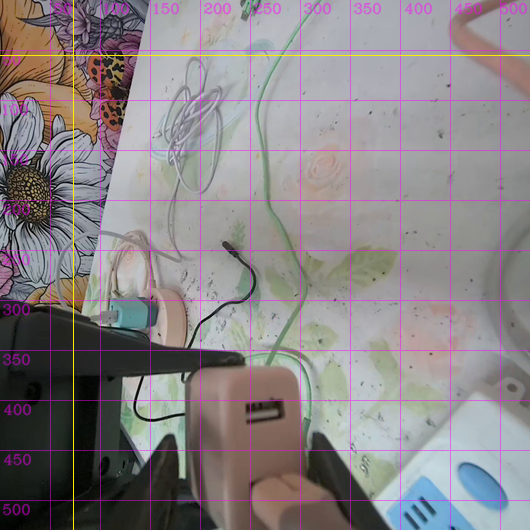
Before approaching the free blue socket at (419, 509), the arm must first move nine centimetres to the right and eight centimetres down.
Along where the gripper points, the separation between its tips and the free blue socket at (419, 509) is three centimetres.
